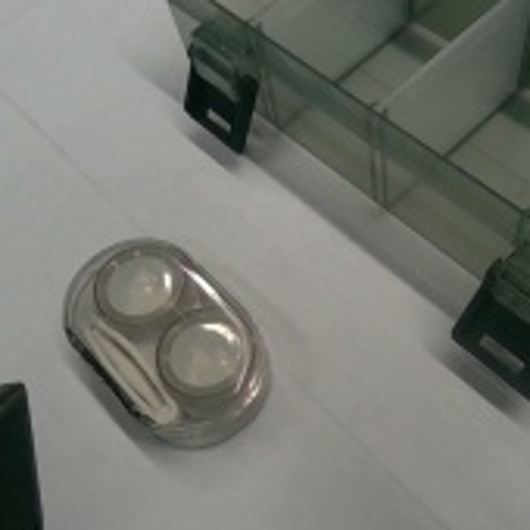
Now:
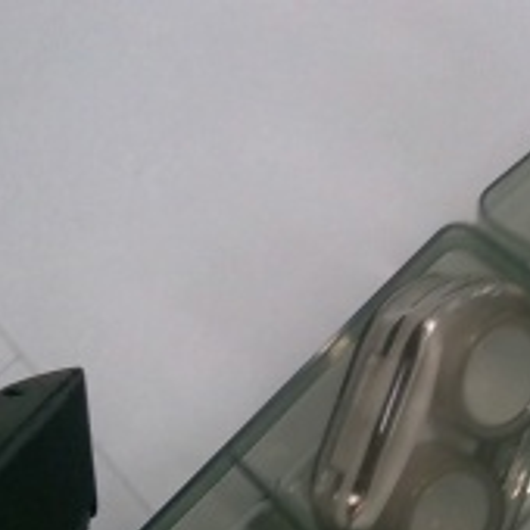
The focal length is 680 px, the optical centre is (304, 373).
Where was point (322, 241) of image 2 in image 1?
out of view
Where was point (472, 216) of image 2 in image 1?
out of view
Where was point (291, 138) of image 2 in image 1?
out of view
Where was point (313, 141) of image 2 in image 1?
out of view
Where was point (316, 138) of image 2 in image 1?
out of view
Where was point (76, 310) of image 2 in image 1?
out of view
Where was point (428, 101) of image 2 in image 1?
out of view
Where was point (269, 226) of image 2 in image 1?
out of view
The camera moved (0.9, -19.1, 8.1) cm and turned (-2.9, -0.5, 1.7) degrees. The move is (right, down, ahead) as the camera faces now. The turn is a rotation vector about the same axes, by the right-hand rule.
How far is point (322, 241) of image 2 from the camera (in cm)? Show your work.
Same point in image 1: out of view, so can't triangulate
Estimated depth ~ 18.5 cm
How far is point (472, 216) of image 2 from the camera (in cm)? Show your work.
Same point in image 1: out of view, so can't triangulate
Estimated depth ~ 18.0 cm
